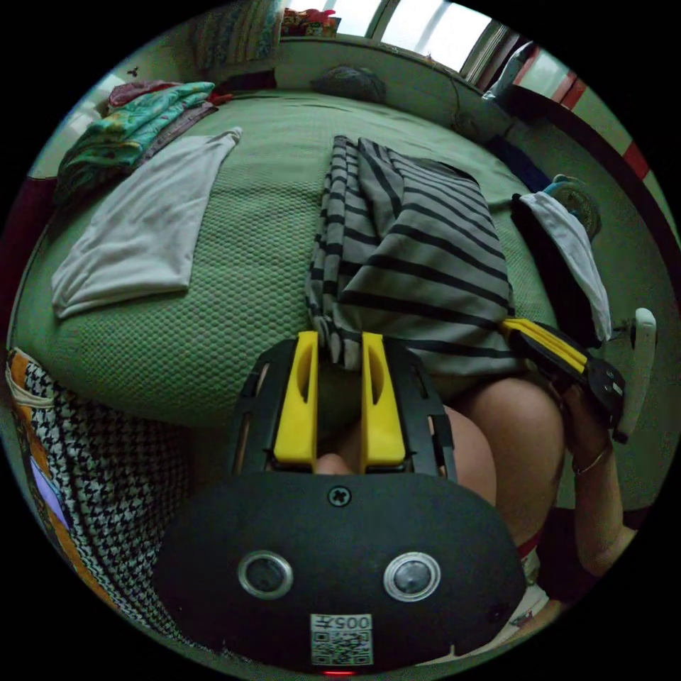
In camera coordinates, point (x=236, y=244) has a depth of 8.3 inches.
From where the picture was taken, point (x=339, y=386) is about 7.9 inches away.
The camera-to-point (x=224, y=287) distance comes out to 7.8 inches.
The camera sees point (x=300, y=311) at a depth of 8.5 inches.
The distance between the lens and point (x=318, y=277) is 8.2 inches.
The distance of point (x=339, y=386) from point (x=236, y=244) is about 8.4 inches.
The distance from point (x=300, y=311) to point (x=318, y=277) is 1.7 inches.
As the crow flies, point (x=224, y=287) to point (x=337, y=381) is 6.5 inches.
